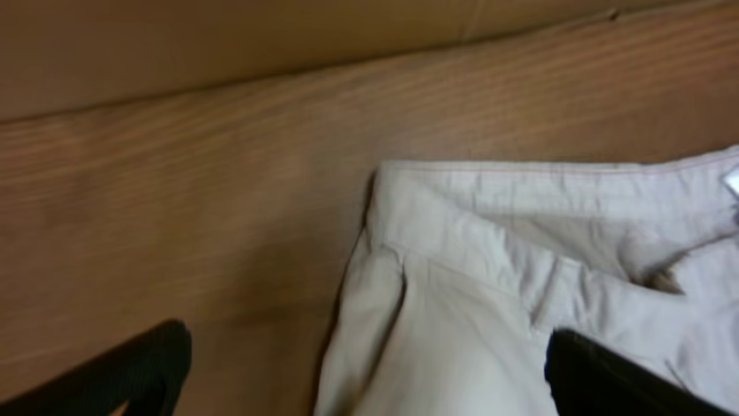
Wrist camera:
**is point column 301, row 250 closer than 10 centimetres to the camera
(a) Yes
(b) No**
b

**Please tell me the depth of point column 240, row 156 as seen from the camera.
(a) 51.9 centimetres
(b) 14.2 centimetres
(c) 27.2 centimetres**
c

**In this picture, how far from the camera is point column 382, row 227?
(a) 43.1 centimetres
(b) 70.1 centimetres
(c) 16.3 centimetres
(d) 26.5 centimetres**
d

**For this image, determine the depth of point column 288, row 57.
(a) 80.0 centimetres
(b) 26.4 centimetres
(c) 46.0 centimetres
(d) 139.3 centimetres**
b

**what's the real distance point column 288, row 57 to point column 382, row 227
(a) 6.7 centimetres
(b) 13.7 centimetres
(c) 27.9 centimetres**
b

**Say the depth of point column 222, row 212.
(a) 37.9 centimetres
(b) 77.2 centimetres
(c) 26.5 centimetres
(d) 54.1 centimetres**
c

